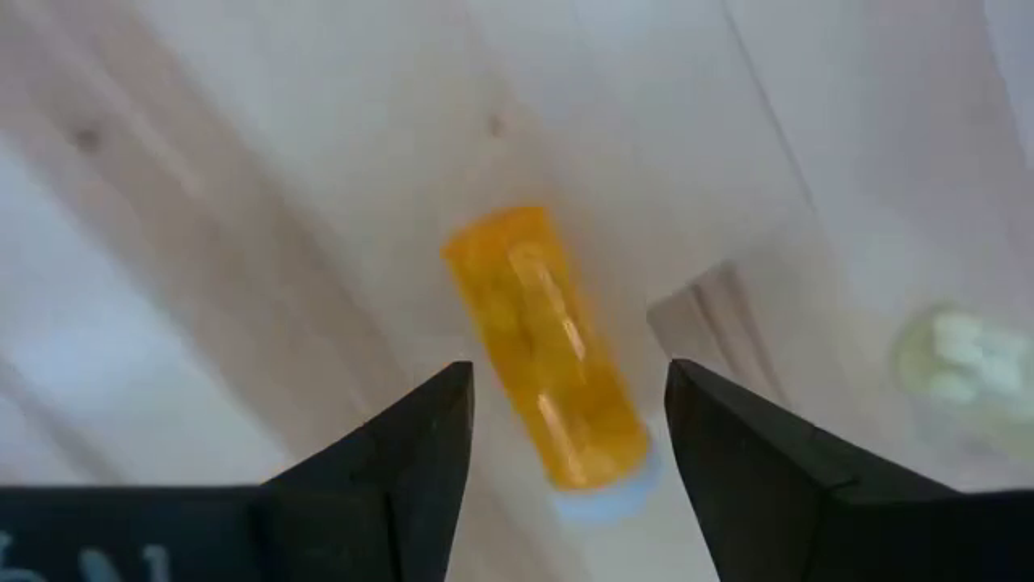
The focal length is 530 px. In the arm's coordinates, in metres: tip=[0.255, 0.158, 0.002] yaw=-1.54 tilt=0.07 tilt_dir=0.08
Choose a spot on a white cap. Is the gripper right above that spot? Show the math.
White cap: at (601, 506)
Going straight down, the gripper lands at: (575, 382)
Offset right in the picture ≈ 0.010 m
Offset up in the picture ≈ -0.044 m
Picture right, in the arm's axes = (cos(yaw), sin(yaw)) = (cos(-1.54), sin(-1.54)) = (0.031, -1.000)
Picture up, in the arm's axes = (-sin(yaw), cos(yaw)) = (1.000, 0.031)
Move = offset right × picture right + offset up × picture up = 0.010 × (0.031, -1.000) + (-0.044) × (1.000, 0.031) = (-0.044, -0.011) m
Target = tip + move = (0.255, 0.158) + (-0.044, -0.011) = (0.211, 0.147) m
Distance to move = √((-0.044)² + (-0.011)²) = 0.045 m
Lined up (within 0.02 m)? 0.045 ≥ 0.02, so no
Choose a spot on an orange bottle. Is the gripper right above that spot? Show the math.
Orange bottle: at (504, 256)
Going straight down, the gripper lands at: (575, 382)
Offset right in the picture ≈ -0.015 m
Offset up in the picture ≈ 0.026 m
Picture right, in the arm's axes = (cos(yaw), sin(yaw)) = (cos(-1.54), sin(-1.54)) = (0.031, -1.000)
Picture up, in the arm's axes = (-sin(yaw), cos(yaw)) = (1.000, 0.031)
Move = offset right × picture right + offset up × picture up = -0.015 × (0.031, -1.000) + 0.026 × (1.000, 0.031) = (0.026, 0.016) m
Target = tip + move = (0.255, 0.158) + (0.026, 0.016) = (0.281, 0.174) m
Distance to move = √(0.026² + 0.016²) = 0.031 m
Lined up (within 0.02 m)? 0.031 ≥ 0.02, so no
